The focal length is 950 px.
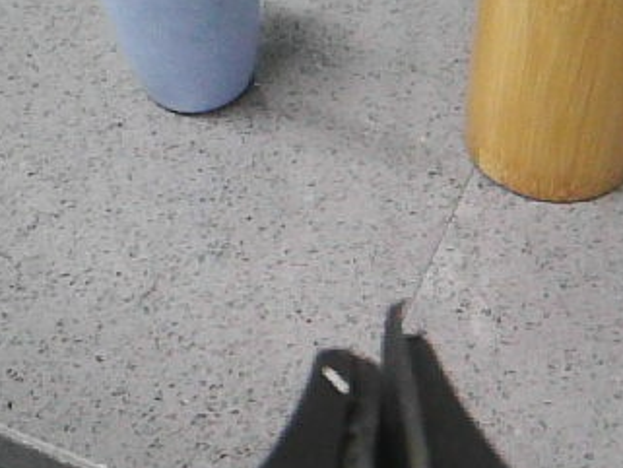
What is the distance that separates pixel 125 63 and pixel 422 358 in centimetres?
40.6

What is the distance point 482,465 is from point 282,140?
14.43 inches

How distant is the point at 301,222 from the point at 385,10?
0.151 metres

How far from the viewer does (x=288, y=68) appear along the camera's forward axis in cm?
47.8

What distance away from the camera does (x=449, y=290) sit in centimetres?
38.8

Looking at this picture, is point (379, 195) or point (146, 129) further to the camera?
point (146, 129)

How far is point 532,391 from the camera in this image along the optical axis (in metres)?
0.358

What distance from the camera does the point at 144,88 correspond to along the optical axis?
461 mm

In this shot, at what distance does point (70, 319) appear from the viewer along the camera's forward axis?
38.9cm

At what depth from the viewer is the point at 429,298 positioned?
386 millimetres

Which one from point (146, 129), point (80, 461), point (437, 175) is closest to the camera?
point (80, 461)

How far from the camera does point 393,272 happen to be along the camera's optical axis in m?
0.395

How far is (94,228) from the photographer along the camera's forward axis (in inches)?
16.49

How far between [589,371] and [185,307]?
0.522ft

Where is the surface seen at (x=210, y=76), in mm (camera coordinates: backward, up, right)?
(-438, 72, -46)

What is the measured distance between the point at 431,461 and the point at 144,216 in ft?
1.136

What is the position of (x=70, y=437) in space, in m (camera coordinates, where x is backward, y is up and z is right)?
(-0.356, -0.072, -0.086)

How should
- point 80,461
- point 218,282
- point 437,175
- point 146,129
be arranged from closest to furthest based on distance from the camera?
point 80,461
point 218,282
point 437,175
point 146,129

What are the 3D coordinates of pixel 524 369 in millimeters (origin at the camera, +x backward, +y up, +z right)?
(-364, -51, 81)

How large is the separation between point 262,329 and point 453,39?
0.195 meters

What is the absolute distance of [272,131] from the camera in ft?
1.479

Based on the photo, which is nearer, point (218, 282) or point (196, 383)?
point (196, 383)

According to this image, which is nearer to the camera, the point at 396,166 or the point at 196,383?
the point at 196,383
